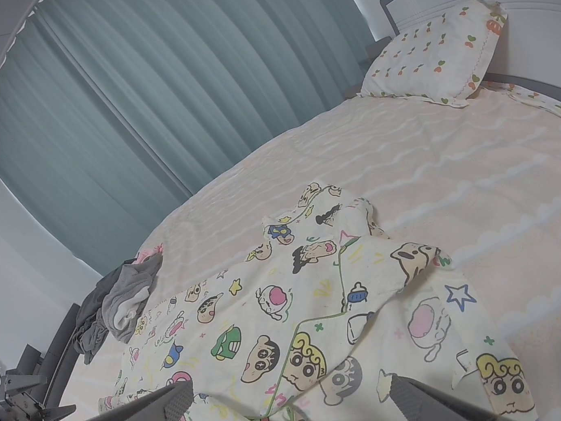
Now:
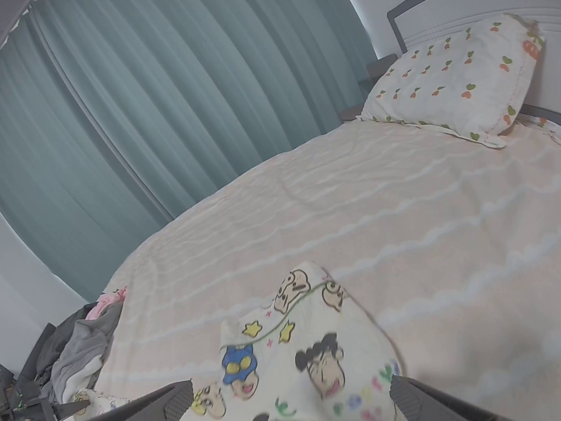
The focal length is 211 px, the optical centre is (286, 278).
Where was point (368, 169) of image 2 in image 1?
[361, 130]
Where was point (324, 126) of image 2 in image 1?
[328, 103]
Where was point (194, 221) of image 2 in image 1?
[218, 189]
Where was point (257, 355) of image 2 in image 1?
[289, 228]
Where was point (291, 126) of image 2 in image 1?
[298, 104]
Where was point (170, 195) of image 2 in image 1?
[189, 173]
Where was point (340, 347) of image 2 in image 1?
[339, 209]
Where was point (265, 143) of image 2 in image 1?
[275, 121]
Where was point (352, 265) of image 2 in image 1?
[346, 180]
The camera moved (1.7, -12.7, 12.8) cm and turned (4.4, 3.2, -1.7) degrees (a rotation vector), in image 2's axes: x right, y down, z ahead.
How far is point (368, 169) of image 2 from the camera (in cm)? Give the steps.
Match in image 1: (361, 130)
Lens distortion: too large to triangulate
Estimated depth ≈ 38.1 cm
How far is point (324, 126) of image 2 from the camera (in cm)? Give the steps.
Match in image 1: (328, 103)
Lens distortion: too large to triangulate
Estimated depth ≈ 113.4 cm
